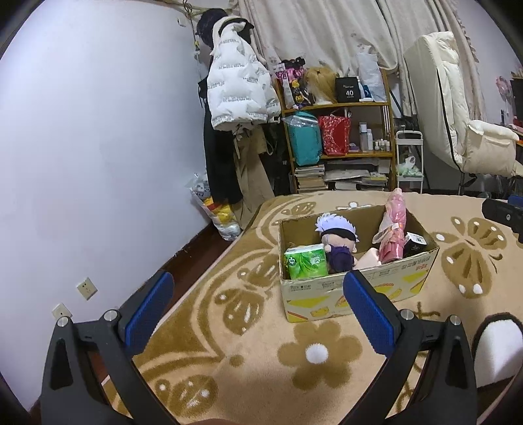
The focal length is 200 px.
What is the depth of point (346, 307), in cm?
26.0
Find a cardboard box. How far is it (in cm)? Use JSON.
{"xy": [324, 298], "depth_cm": 24.7}
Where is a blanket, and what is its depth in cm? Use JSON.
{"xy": [229, 353], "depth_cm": 25.4}
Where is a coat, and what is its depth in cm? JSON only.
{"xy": [239, 88], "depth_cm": 85.6}
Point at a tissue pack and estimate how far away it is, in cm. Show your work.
Pixel: (306, 262)
Opposite edges: (285, 265), (326, 259)
Apparent span = √((326 - 285)² + (265 - 259)²) = 41 px
Physical span ≈ 5.4 cm
Depth = focal length · physical span / apparent span = 200 · 5.4 / 41 = 26.3 cm
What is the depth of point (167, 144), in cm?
109.2
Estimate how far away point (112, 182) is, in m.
0.80
